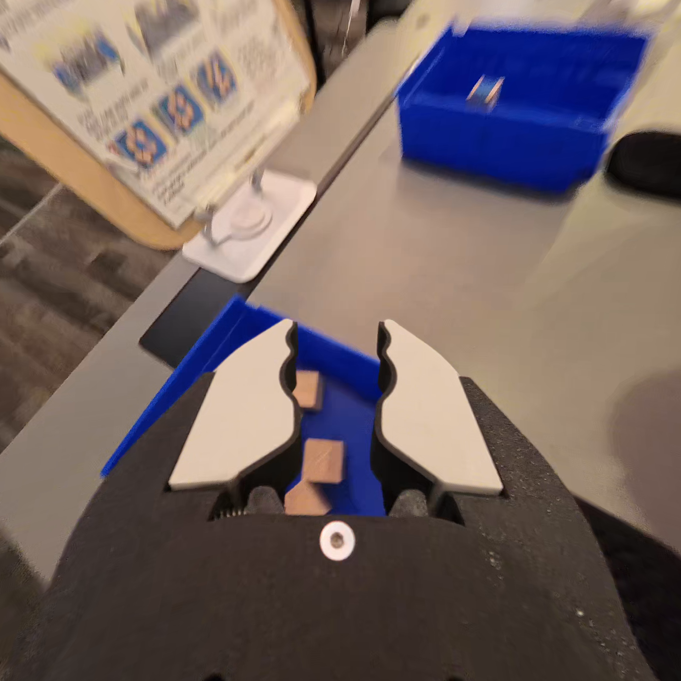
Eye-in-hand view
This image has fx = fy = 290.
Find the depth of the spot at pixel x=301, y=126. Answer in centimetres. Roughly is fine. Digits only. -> 60
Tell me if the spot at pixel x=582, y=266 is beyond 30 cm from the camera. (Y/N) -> Y.
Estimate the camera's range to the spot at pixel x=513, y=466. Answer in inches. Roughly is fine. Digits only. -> 3
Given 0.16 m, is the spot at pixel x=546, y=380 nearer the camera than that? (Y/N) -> N.
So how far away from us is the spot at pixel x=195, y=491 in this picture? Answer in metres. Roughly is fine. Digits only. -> 0.06
